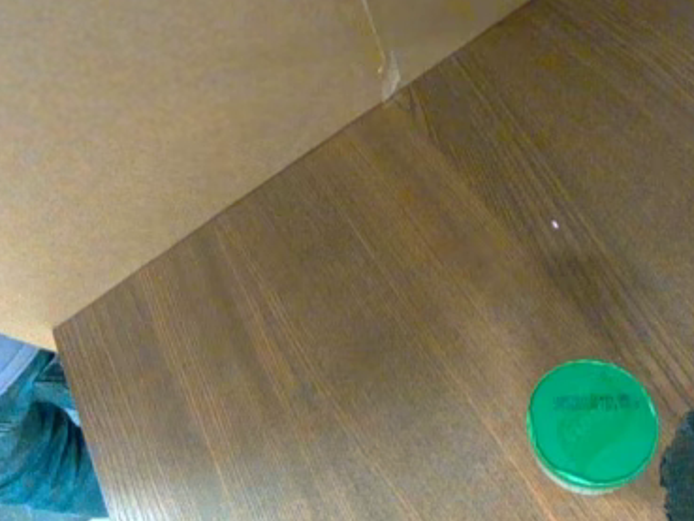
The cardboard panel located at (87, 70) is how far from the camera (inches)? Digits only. 15.2
